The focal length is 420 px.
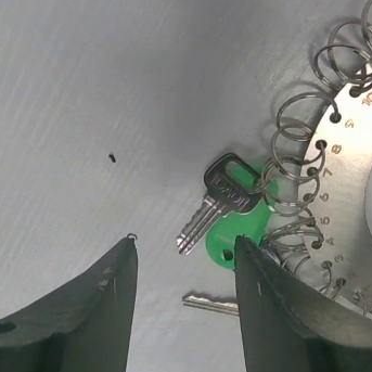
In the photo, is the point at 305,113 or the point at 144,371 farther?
the point at 144,371

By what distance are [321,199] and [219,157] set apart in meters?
0.046

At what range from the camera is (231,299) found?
0.197 meters

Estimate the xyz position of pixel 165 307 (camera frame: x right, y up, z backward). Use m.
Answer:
(-0.010, -0.058, -0.202)

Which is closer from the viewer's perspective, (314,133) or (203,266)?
(314,133)

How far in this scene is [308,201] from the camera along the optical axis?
0.570 ft

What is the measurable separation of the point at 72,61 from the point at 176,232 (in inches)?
3.21

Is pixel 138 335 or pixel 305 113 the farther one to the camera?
pixel 138 335

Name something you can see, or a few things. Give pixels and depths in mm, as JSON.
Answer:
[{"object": "green tag", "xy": [229, 212], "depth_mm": 178}]

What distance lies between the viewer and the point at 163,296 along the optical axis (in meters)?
0.200

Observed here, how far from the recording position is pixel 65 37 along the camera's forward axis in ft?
0.509

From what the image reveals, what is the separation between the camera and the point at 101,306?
0.085 metres

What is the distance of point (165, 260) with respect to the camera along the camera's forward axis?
0.191 meters

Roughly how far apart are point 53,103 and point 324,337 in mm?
137

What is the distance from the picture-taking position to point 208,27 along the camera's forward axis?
0.493 feet

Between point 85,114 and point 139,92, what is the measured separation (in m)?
0.023

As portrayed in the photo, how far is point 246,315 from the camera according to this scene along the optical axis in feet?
0.365

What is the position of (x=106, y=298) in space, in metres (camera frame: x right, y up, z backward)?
(-0.017, -0.024, -0.090)
